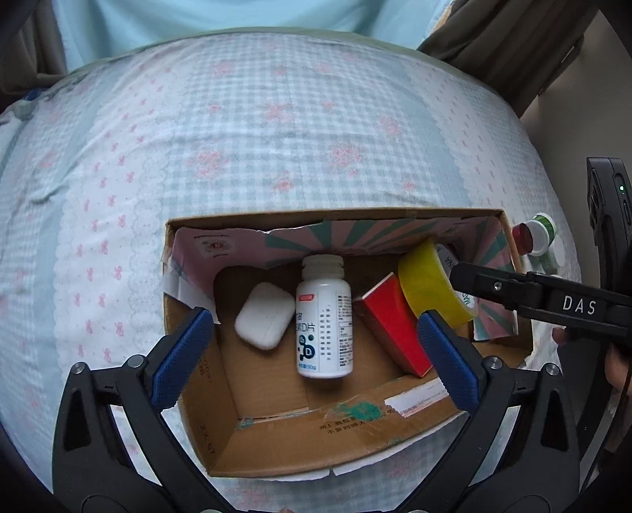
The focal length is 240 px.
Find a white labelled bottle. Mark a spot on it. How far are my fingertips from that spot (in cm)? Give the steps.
Where the fingertips would meet: pixel (315, 305), depth: about 13.1 cm
White labelled bottle: pixel (323, 296), depth: about 18.7 cm
Forward = object depth - fingertip depth = 18.7 - 13.1 = 5.6 cm
Right of the fingertips: about 0.6 cm
Down from the fingertips: about 0.8 cm
Distance = sqrt(forward^2 + right^2 + down^2) = sqrt(5.6^2 + 0.6^2 + 0.8^2) = 5.7 cm
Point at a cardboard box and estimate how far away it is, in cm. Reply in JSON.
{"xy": [255, 419], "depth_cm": 17.1}
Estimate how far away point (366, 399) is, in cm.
17.8
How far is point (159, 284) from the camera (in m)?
0.199
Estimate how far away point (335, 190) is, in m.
0.268
